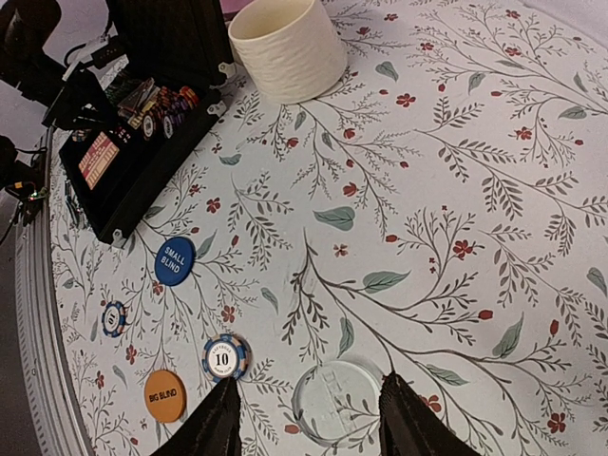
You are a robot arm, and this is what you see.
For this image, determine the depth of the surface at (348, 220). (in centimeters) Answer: It's 24.1 centimeters away.
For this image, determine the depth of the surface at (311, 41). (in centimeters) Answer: It's 24.9 centimeters away.
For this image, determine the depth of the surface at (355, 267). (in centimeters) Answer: It's 22.5 centimeters away.
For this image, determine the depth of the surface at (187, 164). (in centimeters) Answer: It's 33.3 centimeters away.
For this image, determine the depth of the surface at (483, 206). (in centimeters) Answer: It's 20.7 centimeters away.
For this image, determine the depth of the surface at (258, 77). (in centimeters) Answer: It's 28.5 centimeters away.
